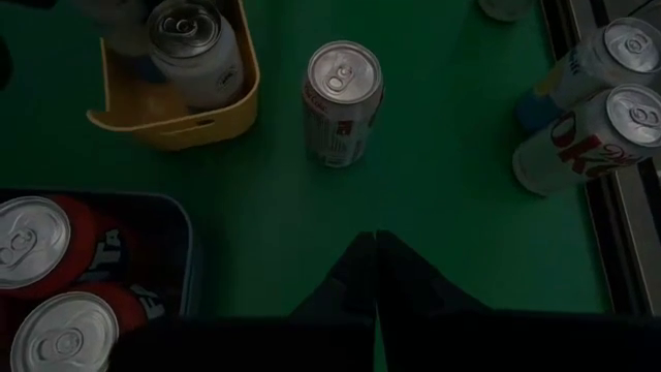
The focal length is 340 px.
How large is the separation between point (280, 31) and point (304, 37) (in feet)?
0.100

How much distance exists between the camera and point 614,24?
0.962 ft

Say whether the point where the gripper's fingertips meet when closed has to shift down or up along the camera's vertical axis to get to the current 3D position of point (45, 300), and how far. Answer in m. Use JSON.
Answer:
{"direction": "down", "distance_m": 0.051}

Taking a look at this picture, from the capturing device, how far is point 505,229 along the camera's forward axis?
0.360 m

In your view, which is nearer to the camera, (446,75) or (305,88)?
(305,88)

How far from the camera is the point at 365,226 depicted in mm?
350

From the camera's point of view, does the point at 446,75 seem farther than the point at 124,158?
Yes

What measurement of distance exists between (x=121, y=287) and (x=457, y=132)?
0.356 meters

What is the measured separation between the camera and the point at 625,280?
0.342 m

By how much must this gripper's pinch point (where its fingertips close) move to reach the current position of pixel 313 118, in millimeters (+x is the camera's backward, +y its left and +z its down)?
(-165, 25, -76)

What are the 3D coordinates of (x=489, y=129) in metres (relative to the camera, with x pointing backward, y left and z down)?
(-0.393, -0.187, -0.069)

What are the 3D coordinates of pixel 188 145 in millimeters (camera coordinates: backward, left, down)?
(-335, 142, -43)

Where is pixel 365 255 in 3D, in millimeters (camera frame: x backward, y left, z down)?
(-84, -9, 17)

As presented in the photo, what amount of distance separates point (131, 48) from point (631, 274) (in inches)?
20.96

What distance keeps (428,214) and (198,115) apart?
246 millimetres

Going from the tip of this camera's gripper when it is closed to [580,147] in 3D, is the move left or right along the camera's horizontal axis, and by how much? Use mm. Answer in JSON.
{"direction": "right", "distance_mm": 207}

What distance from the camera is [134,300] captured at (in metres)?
0.211

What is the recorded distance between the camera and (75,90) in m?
0.369

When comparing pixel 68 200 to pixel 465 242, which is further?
pixel 465 242

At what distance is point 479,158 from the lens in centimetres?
38.2

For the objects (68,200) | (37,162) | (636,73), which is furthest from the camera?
(37,162)

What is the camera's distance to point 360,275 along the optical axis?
0.073 meters

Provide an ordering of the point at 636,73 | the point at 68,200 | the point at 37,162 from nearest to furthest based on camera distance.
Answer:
the point at 68,200 → the point at 636,73 → the point at 37,162

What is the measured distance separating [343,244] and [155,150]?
0.733 ft

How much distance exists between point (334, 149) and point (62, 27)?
0.364 metres

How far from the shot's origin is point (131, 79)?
1.149ft

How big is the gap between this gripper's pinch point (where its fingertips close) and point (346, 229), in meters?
0.240
